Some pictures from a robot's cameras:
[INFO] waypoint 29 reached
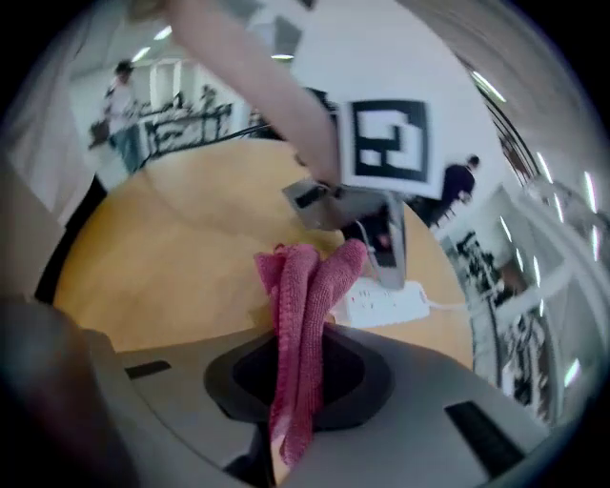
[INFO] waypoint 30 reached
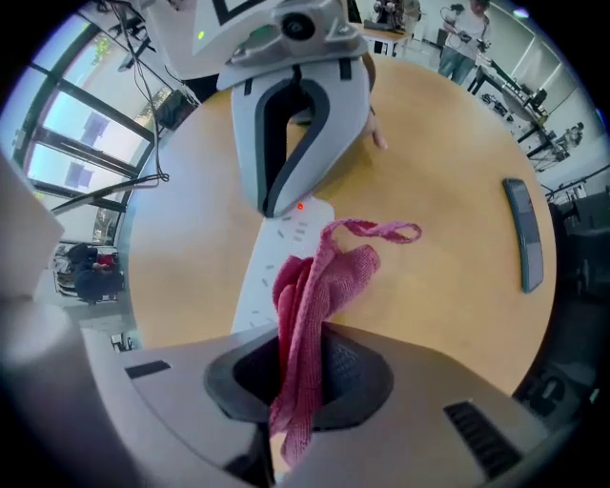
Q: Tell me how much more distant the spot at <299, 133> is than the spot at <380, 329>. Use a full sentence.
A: Along the depth axis, the spot at <299, 133> lies beyond the spot at <380, 329> by 0.033 m.
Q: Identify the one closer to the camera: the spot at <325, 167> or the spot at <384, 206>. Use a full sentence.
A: Of the spot at <325, 167> and the spot at <384, 206>, the lower depth value goes to the spot at <325, 167>.
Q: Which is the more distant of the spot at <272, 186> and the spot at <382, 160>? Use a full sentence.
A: Looking at the spot at <272, 186> and the spot at <382, 160>, the one further back is the spot at <382, 160>.
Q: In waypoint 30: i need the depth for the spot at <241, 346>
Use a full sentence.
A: From the lens, the spot at <241, 346> is about 0.061 m away.
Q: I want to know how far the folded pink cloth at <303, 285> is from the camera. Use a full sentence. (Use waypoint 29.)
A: The camera is separated from the folded pink cloth at <303, 285> by 0.090 m.
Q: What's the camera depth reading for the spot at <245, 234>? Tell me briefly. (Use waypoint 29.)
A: The spot at <245, 234> is at a depth of 0.186 m.
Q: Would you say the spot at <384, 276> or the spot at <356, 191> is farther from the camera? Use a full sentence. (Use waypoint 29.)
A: Between the spot at <356, 191> and the spot at <384, 276>, the one that lies farther from the camera is the spot at <384, 276>.
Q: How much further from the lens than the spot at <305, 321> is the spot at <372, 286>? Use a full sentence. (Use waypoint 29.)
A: Taking the spot at <305, 321> as the reference, the spot at <372, 286> is farther away by 0.106 m.
